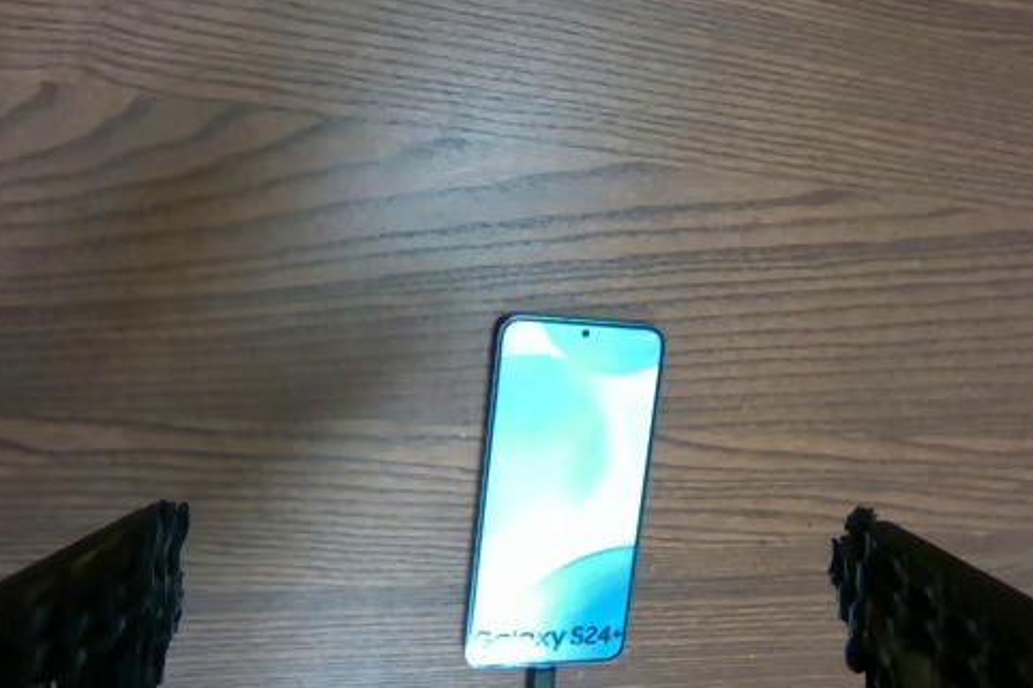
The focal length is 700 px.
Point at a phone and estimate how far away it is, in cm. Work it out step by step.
Location: (575, 367)
Endpoints: (482, 487), (642, 504)
Size in pixels = √((642 − 482)² + (504 − 487)²) = 161 px
Actual size ≈ 7.4 cm
Distance from the camera = focal length × actual size / size in pixels = 700 × 7.4 / 161 = 32.2 cm
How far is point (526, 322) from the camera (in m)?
0.290
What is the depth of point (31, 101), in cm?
24.1
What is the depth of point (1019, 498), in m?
0.385
